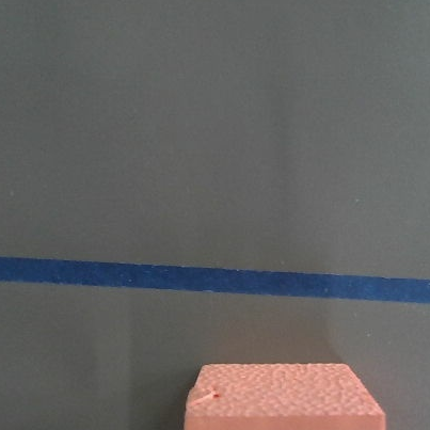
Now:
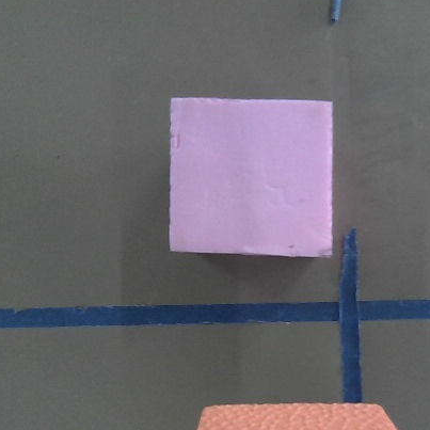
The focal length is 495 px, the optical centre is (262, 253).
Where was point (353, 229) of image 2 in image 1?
out of view
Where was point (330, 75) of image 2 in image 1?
out of view
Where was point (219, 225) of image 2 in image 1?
out of view
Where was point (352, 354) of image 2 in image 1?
out of view
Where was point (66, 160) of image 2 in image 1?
out of view
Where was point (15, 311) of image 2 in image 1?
out of view
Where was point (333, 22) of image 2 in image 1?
out of view
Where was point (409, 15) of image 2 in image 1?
out of view
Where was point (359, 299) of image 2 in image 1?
out of view
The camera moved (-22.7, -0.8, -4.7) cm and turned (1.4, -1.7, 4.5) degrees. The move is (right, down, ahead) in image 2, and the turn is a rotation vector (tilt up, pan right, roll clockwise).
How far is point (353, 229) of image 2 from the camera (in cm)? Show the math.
Match in image 1: out of view, so can't triangulate
Estimated depth ≈ 25.1 cm
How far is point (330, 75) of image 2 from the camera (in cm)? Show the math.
Match in image 1: out of view, so can't triangulate
Estimated depth ≈ 25.1 cm
